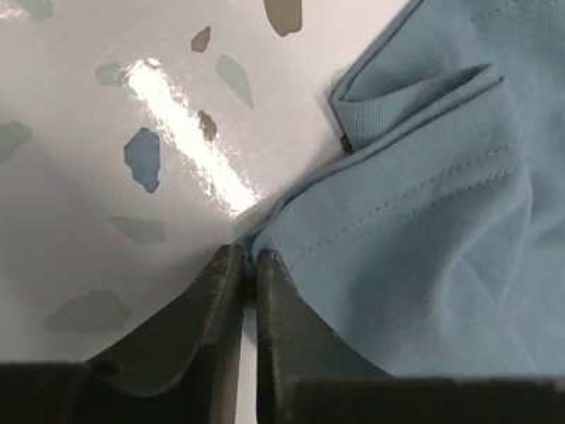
Tell me the distance from the camera to the shirt @ (557, 181). Report lengths in centimeters. Tell me briefly.
Answer:
It's roughly 19.5 cm from the lens.
Report the depth value at the spot at pixel (357, 90). Report lengths in centimeters. Tell me briefly.
Answer:
About 15.5 cm.
The spot at pixel (412, 299) is how far from the camera (centimeters)? Tell me briefly.
Answer:
Depth: 15.6 cm.
What's the depth to the spot at pixel (380, 125) (centimeters)? Tell me briefly.
Answer:
Depth: 15.3 cm.
What is the depth value of the spot at pixel (86, 298) (centimeters)? Tell me briefly.
Answer:
Looks like 13.7 cm.
How far back from the lens is the spot at pixel (14, 249) (centimeters)? Tell me briefly.
Answer:
Close to 12.7 cm.
From this vantage point, how far off is the spot at pixel (207, 286) (centimeters)? Tell me briefly.
Answer:
Its depth is about 11.4 cm.
